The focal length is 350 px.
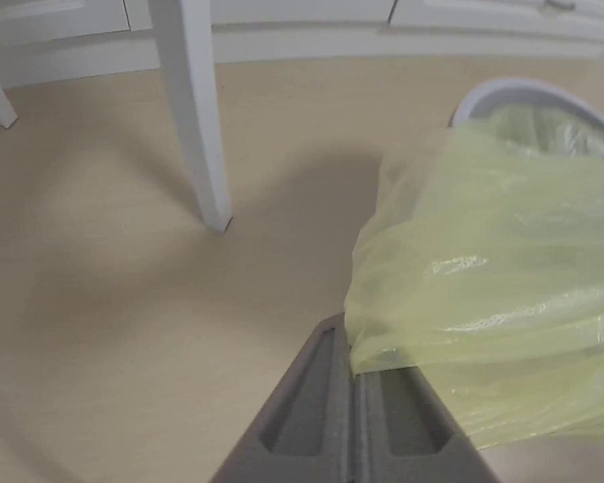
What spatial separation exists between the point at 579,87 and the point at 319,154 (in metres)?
0.72

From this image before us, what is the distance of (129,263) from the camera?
0.38 m

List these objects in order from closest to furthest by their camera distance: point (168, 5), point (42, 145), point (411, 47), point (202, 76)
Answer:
1. point (168, 5)
2. point (202, 76)
3. point (42, 145)
4. point (411, 47)

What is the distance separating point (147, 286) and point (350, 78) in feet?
1.43

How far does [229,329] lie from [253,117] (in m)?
0.29

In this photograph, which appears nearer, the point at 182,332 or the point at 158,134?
the point at 182,332

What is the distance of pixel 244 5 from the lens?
40.3cm

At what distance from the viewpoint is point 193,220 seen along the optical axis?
407 mm

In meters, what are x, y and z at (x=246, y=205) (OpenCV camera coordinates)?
(-0.068, -0.042, 0.423)

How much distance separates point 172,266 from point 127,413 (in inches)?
6.23

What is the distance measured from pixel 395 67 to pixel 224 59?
306 millimetres

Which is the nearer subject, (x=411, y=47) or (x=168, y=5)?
(x=168, y=5)

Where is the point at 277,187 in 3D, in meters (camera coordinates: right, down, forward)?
(-0.031, -0.067, 0.438)

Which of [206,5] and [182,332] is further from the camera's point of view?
[182,332]

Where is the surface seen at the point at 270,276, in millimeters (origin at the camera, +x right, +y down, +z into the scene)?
(-35, 39, 396)

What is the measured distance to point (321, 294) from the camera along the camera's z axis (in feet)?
1.30

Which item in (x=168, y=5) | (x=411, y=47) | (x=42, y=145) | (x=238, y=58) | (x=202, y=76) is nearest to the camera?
(x=168, y=5)

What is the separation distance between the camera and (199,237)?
40.1cm

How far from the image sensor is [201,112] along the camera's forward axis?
0.735 feet

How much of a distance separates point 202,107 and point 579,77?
942mm

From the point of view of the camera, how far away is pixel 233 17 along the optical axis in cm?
41.9

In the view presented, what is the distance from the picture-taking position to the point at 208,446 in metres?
0.33

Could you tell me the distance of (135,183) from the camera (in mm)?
415
